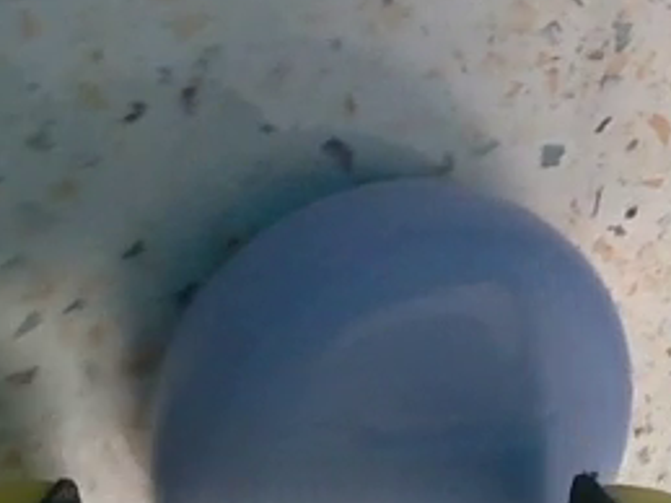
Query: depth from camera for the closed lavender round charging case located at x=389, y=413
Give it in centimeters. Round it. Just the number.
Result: 9
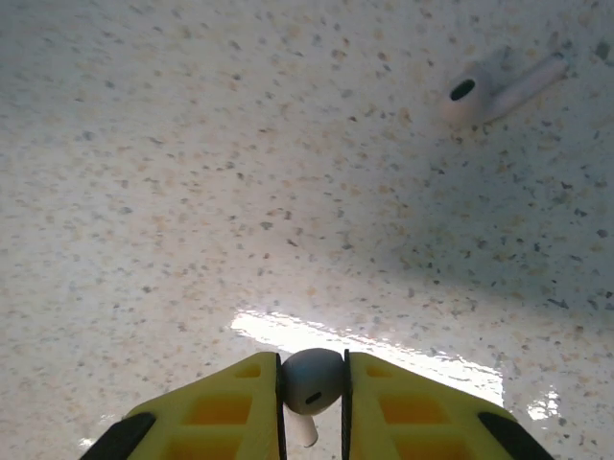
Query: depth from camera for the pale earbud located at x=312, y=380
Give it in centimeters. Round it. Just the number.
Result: 8
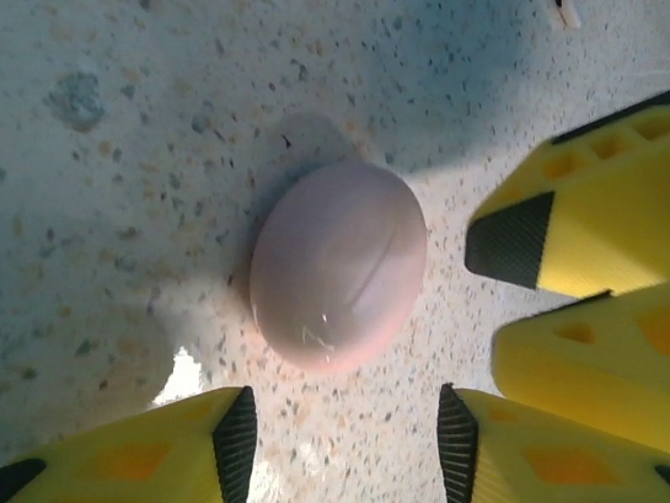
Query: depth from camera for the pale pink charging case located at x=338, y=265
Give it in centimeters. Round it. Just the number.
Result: 9
